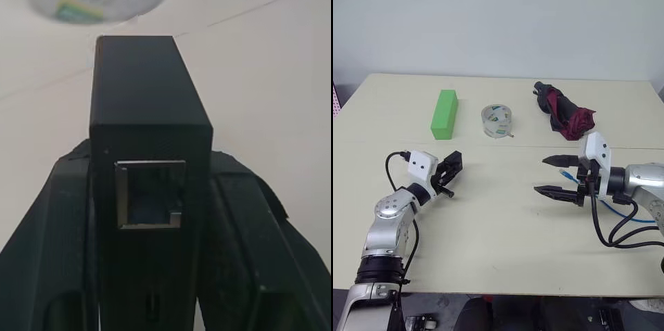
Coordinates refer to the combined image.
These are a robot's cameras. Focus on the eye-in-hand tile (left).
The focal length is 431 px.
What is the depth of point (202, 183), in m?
0.071
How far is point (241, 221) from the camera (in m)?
0.066
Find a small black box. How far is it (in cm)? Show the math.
Position in the image: (149, 174)
Endpoints: (93, 195), (206, 195)
Apparent size = 206 - 93 = 113 px
Actual size ~ 1.9 cm
Distance = focal length * actual size / apparent size = 431 * 1.9 / 113 = 7.2 cm
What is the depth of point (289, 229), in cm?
6.6
